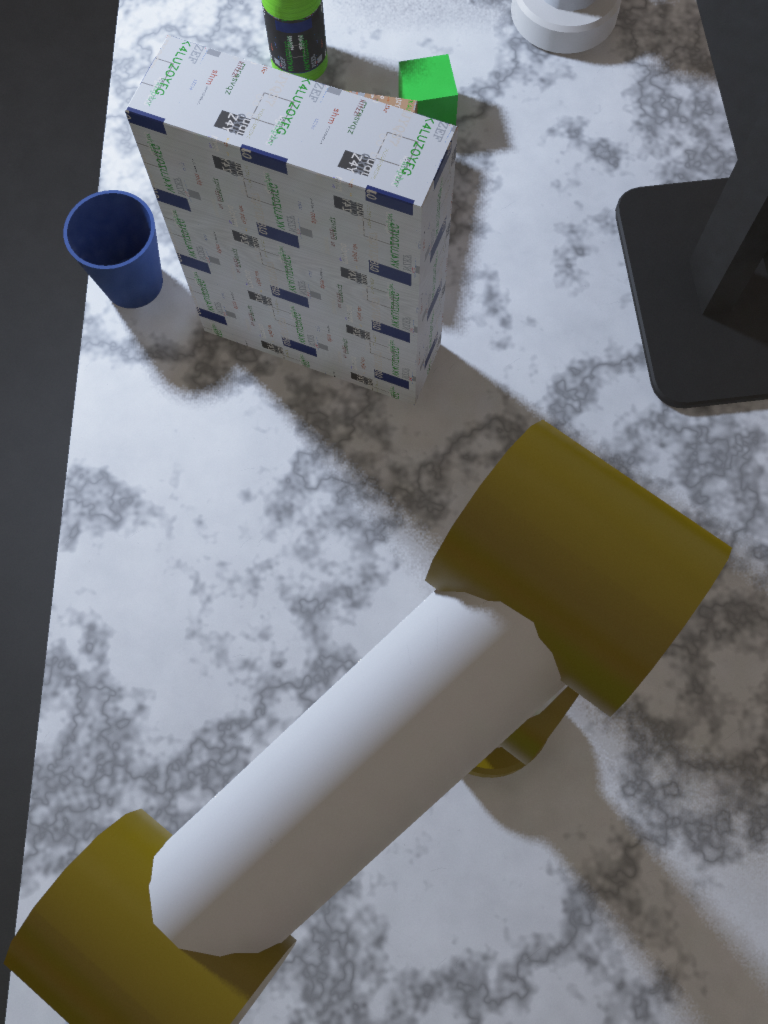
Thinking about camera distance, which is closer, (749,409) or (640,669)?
(640,669)

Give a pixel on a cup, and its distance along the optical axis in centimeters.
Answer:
(114,241), 93.4 centimeters

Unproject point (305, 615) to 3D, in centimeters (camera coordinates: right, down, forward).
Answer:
(-6.3, 8.4, 85.5)

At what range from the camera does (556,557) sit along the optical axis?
0.330 metres

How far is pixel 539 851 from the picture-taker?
2.609 feet

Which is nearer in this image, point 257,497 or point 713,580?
point 713,580

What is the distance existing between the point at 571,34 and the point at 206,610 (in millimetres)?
636

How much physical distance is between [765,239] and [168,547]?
533 mm

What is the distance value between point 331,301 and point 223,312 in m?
0.133

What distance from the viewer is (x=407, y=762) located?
1.134 feet

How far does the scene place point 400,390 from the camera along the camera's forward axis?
0.894 meters

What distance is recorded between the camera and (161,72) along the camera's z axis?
2.204 ft

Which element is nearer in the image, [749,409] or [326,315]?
[326,315]

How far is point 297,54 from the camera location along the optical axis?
98.3cm

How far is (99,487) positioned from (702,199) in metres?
0.595

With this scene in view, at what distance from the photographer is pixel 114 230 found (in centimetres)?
92.4

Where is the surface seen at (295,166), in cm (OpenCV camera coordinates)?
(-5.4, -21.2, 64.9)

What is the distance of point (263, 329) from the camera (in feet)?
2.908
